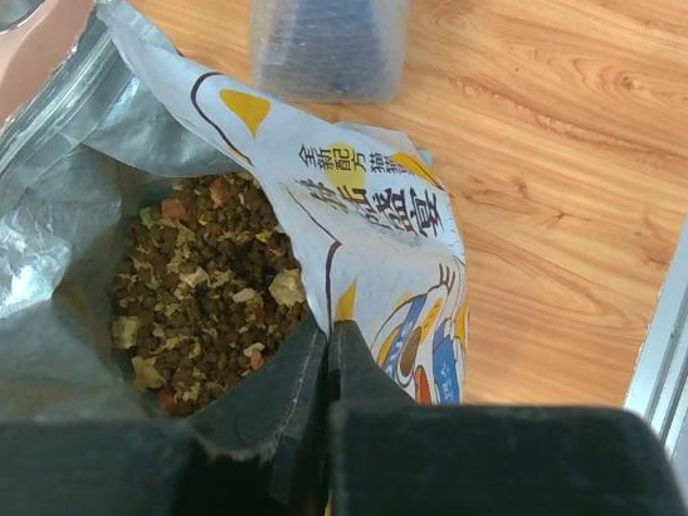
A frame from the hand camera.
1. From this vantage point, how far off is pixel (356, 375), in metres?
about 0.099 m
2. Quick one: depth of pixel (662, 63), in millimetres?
about 443 mm
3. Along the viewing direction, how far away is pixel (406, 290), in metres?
about 0.182 m
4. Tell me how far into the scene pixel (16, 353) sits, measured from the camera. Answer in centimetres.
about 22.0 cm
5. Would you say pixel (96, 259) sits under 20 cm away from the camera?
no
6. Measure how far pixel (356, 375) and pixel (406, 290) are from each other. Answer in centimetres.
about 8.7 cm
